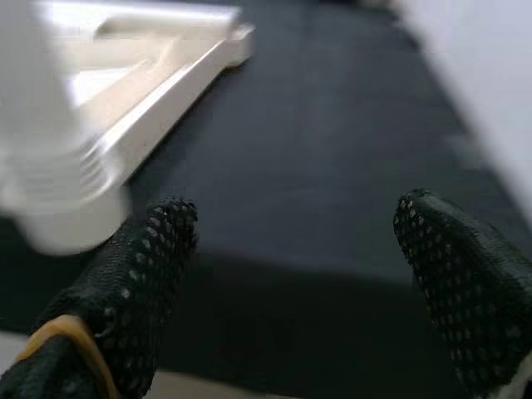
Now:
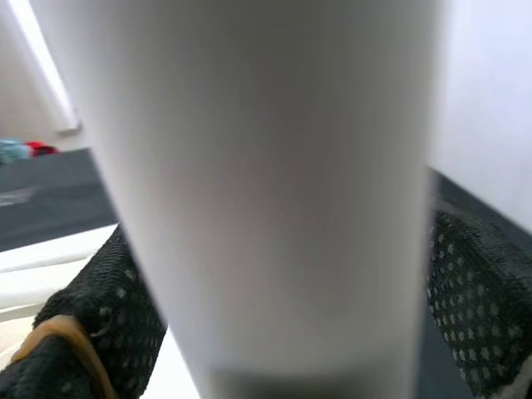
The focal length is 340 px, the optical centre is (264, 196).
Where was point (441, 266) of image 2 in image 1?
on the gripper
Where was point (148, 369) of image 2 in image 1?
on the gripper
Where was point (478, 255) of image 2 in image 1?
on the gripper
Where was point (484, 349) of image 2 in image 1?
on the gripper
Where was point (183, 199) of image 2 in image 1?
out of view
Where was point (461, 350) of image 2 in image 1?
on the gripper
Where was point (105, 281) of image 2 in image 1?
on the gripper
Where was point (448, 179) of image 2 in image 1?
[431, 79]
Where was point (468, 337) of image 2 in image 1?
on the gripper
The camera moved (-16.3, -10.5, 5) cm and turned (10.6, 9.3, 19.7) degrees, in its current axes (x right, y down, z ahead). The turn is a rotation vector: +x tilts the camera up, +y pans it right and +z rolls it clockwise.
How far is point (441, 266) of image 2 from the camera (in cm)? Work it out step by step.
In image 1: it moves with the camera, so can't triangulate
Depth ≈ 7.3 cm
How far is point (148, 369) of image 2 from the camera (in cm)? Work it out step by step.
In image 1: it moves with the camera, so can't triangulate
Depth ≈ 6.8 cm
